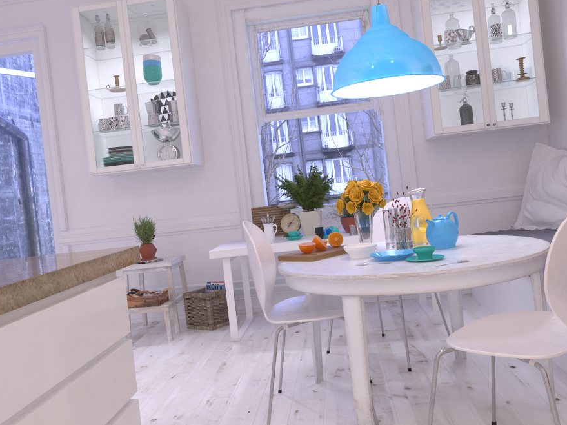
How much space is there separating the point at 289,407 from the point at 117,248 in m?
1.32

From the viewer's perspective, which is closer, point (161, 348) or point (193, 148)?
point (161, 348)

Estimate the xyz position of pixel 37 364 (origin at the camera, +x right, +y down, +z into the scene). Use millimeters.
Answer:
(-441, 272, 1028)

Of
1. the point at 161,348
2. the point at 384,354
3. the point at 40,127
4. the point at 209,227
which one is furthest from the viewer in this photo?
the point at 40,127

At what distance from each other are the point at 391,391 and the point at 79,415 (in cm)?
175

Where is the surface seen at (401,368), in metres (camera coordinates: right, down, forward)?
(0.59, 0.79, 2.90)

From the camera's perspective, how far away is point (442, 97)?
4140 millimetres

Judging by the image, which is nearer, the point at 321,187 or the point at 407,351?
the point at 407,351

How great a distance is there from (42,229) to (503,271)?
4.98 metres

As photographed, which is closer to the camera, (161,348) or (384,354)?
(384,354)

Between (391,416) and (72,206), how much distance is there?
137 inches

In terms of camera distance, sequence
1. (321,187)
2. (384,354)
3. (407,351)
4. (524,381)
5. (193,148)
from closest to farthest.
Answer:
1. (524,381)
2. (407,351)
3. (384,354)
4. (321,187)
5. (193,148)

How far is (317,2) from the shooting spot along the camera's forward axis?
462 cm

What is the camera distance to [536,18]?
4056mm

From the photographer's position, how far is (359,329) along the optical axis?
2059mm

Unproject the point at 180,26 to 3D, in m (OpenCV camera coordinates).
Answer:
(-0.79, -1.43, 4.38)

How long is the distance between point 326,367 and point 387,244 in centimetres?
80

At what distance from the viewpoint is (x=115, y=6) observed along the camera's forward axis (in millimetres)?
4327

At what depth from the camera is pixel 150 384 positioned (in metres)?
3.09

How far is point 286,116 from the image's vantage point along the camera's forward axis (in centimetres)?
478

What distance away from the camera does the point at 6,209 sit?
18.0 feet

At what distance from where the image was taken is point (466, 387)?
2.55 meters

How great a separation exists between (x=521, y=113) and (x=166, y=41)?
8.75ft
